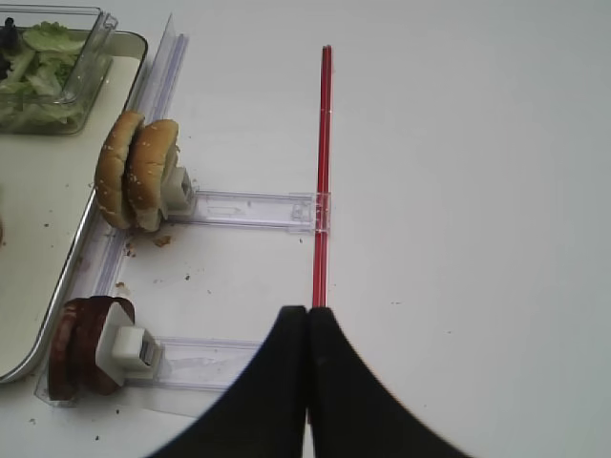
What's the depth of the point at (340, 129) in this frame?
447 mm
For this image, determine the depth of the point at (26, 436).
291 mm
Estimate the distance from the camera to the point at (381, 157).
428 mm
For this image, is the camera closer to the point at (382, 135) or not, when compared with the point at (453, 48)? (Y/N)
Y
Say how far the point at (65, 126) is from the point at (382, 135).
288 mm
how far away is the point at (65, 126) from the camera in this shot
418 mm
